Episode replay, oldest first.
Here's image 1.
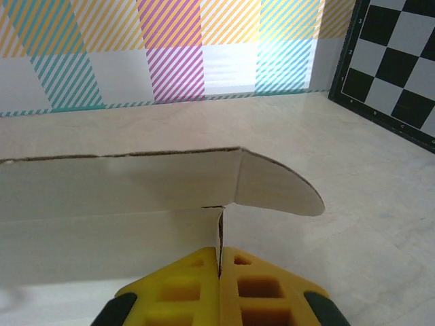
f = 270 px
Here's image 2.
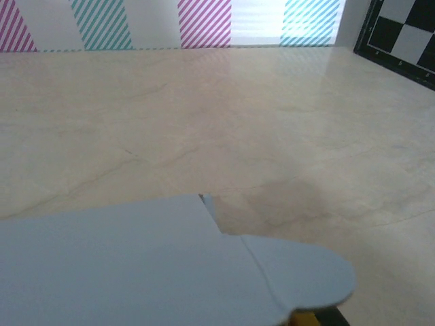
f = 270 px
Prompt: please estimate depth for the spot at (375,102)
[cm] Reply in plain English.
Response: Roughly 33.0 centimetres.

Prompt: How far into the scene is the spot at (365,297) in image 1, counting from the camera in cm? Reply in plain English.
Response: It's 21.0 centimetres away.

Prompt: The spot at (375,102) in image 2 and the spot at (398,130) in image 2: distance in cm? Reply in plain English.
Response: They're about 5.4 centimetres apart.

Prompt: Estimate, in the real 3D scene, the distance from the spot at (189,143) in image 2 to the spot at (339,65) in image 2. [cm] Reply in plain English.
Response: About 27.9 centimetres.

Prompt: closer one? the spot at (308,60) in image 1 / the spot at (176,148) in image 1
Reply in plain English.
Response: The spot at (176,148) in image 1 is closer.

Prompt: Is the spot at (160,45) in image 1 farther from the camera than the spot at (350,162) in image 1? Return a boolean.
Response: True

